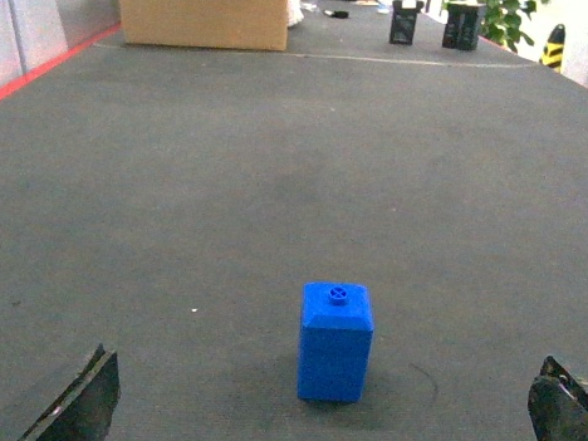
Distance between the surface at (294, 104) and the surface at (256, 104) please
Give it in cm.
7.2 cm
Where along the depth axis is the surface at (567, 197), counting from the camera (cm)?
66.9 cm
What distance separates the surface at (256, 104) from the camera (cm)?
96.2 cm
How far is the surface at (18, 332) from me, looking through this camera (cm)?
39.2 cm
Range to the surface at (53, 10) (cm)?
122.9 cm
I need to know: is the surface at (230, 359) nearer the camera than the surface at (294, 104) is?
yes
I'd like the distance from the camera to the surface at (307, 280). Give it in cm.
46.8 cm
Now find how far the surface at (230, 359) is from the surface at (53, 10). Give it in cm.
118.2 cm
